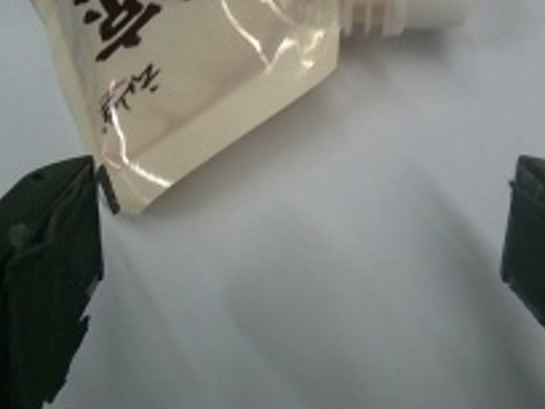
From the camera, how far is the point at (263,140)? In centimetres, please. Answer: About 13.8 centimetres.
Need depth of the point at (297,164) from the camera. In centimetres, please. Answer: About 13.5 centimetres.
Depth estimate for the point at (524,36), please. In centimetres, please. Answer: About 13.4 centimetres.
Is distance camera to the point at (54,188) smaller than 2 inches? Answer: No.
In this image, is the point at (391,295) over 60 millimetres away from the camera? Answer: Yes.
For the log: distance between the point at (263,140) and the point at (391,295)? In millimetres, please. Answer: About 46 millimetres.
